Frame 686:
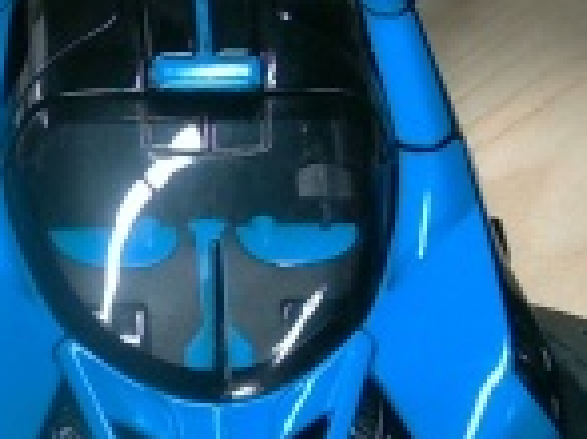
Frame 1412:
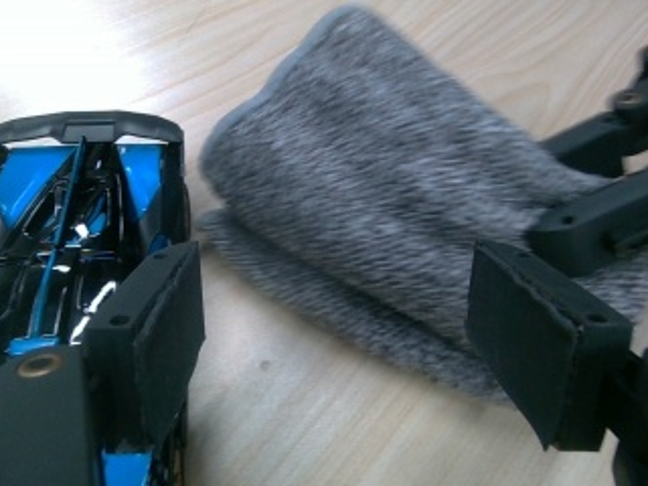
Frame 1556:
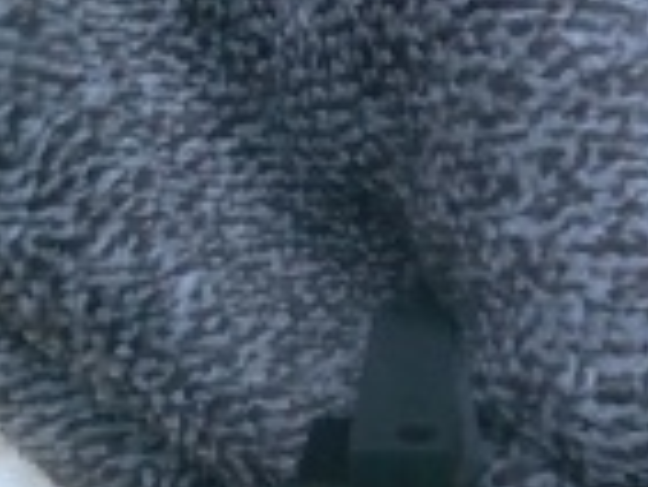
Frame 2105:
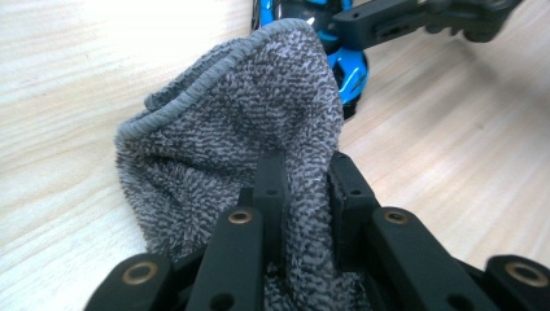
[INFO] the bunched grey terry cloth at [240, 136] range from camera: 9.5 centimeters
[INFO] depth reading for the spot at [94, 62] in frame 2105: 15.0 centimeters
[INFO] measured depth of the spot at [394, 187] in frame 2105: 15.6 centimeters
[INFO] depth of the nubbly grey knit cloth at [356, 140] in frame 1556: 8.9 centimeters
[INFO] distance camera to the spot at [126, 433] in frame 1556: 9.4 centimeters
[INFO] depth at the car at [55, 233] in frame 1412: 12.6 centimeters
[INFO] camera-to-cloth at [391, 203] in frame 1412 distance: 13.7 centimeters
